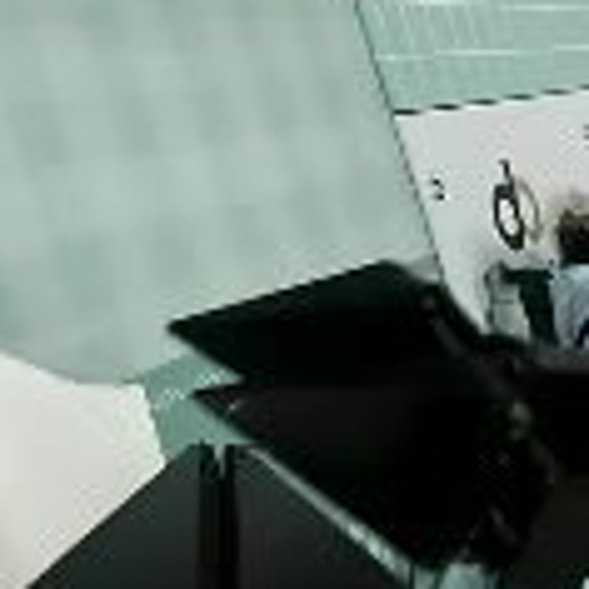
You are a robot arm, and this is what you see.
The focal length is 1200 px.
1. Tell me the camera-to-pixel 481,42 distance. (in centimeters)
117.4 centimetres
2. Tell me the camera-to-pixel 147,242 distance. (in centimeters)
67.5 centimetres
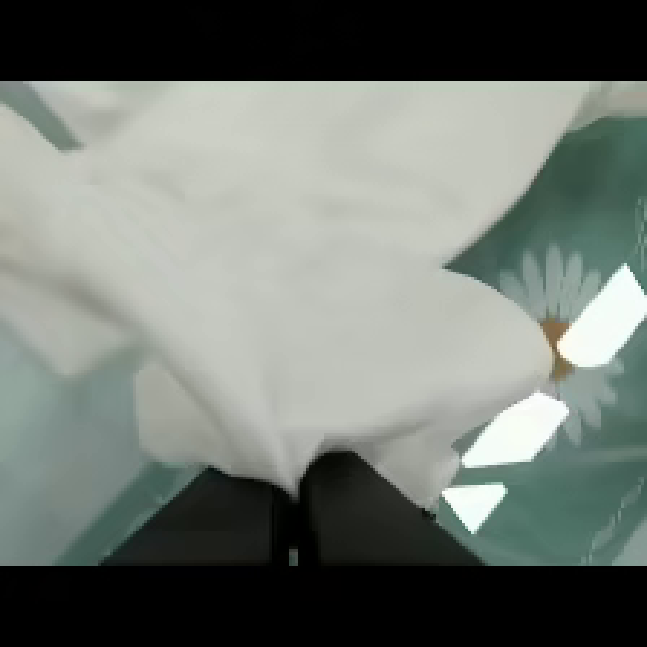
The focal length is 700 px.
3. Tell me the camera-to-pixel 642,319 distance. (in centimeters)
48.9 centimetres
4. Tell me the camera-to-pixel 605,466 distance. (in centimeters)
47.1 centimetres
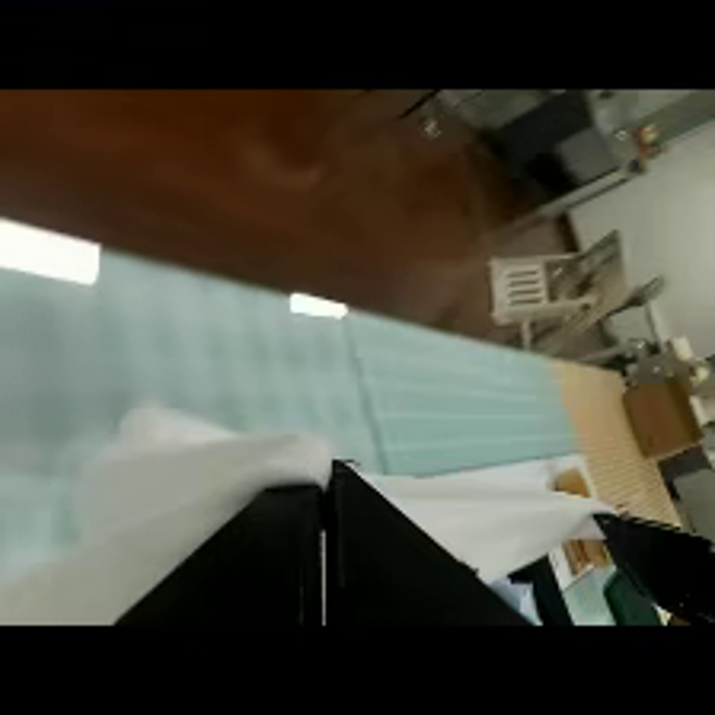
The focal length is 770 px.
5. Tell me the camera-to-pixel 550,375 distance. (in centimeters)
211.1 centimetres
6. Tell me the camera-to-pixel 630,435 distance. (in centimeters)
273.9 centimetres
